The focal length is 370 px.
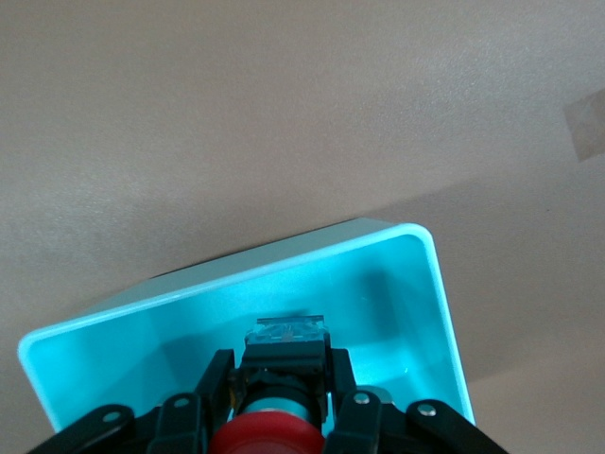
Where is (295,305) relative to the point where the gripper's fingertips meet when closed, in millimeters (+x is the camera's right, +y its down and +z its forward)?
(5, -23, 32)

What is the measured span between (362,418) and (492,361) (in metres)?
0.135

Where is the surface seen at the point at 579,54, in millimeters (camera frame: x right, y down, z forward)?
(132, -85, 176)

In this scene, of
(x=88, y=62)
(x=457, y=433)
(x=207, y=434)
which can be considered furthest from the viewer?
(x=88, y=62)

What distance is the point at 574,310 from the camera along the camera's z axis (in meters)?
0.200

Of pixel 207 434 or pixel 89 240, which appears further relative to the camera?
pixel 89 240

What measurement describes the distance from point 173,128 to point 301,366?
0.128 meters

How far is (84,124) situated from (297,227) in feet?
0.385

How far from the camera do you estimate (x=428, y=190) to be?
18.7 cm

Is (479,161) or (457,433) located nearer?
(457,433)

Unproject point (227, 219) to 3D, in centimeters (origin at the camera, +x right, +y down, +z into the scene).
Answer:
(-4.0, -0.6, 18.9)

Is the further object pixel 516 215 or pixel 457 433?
pixel 516 215

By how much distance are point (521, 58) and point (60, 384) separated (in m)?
0.242

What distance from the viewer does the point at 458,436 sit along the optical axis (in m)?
0.095

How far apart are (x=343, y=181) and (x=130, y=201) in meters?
0.109

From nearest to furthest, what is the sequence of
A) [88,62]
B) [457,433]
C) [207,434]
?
[457,433]
[207,434]
[88,62]

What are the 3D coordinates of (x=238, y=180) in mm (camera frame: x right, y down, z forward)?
(-34, -26, 185)

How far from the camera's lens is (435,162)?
7.28 inches

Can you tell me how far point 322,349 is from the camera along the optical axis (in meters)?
0.143

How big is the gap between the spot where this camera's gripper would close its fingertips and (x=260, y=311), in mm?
40

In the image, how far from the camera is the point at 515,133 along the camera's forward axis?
18.3 centimetres

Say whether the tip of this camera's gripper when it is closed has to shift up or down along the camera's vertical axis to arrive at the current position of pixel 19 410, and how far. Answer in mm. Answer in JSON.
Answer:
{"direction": "down", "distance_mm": 40}

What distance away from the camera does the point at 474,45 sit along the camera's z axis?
0.574ft

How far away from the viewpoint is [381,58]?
176 millimetres

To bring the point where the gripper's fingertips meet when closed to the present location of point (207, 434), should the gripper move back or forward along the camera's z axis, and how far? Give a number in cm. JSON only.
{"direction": "back", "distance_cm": 4.7}

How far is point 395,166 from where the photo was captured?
7.28 inches

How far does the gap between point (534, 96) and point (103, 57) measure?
211 millimetres
